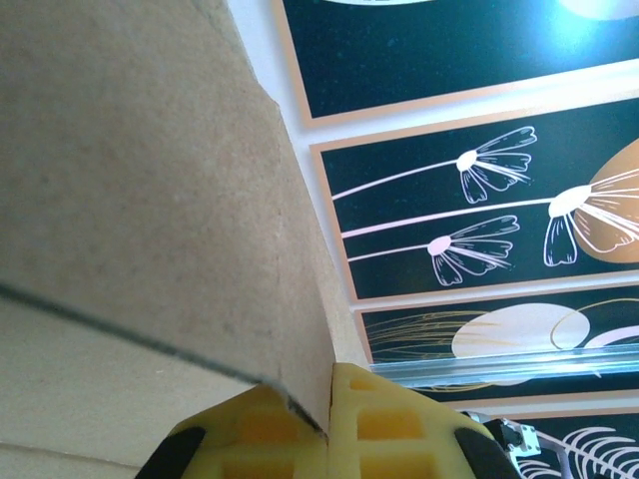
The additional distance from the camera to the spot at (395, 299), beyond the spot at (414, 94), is 27.4 centimetres.
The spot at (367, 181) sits 48.4 centimetres from the camera.
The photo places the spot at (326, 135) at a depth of 43.6 centimetres.
